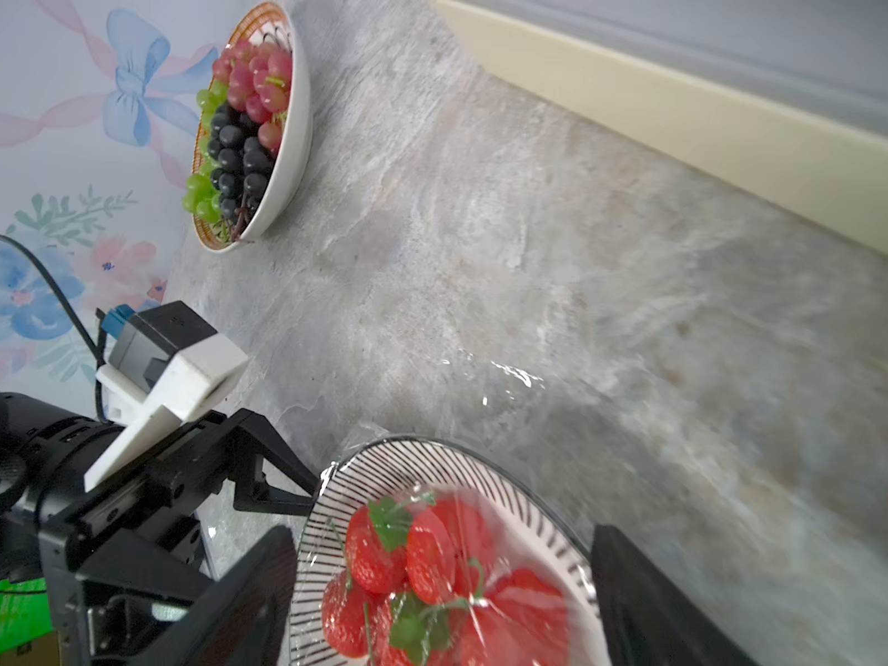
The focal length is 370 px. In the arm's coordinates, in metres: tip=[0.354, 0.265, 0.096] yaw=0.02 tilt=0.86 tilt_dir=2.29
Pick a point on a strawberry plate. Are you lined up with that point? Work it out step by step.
Strawberry plate: at (397, 463)
Spot straight below the gripper: (537, 502)
Gap right in the image ≈ -0.071 m
Gap up in the image ≈ 0.005 m
Image right, in the arm's axes = (cos(yaw), sin(yaw)) = (cos(0.02), sin(0.02)) = (1.000, 0.020)
Image up, in the arm's axes = (-sin(yaw), cos(yaw)) = (-0.020, 1.000)
Move = gap right · image right + gap up · image up = -0.071 · (1.000, 0.020) + 0.005 · (-0.020, 1.000) = (-0.071, 0.004) m
Target = tip + move = (0.354, 0.265) + (-0.071, 0.004) = (0.283, 0.269) m
Distance to move = √((-0.071)² + 0.004²) = 0.071 m
Lined up (within 0.02 m)? 0.071 ≥ 0.02, so no
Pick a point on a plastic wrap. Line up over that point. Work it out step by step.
Plastic wrap: at (442, 574)
Spot straight below the gripper: (537, 502)
Gap right in the image ≈ -0.041 m
Gap up in the image ≈ -0.031 m
Image right, in the arm's axes = (cos(yaw), sin(yaw)) = (cos(0.02), sin(0.02)) = (1.000, 0.020)
Image up, in the arm's axes = (-sin(yaw), cos(yaw)) = (-0.020, 1.000)
Move = gap right · image right + gap up · image up = -0.041 · (1.000, 0.020) + (-0.031) · (-0.020, 1.000) = (-0.040, -0.032) m
Target = tip + move = (0.354, 0.265) + (-0.040, -0.032) = (0.314, 0.233) m
Distance to move = √((-0.040)² + (-0.032)²) = 0.051 m
Lined up already (within 0.02 m)? 0.051 ≥ 0.02, so no
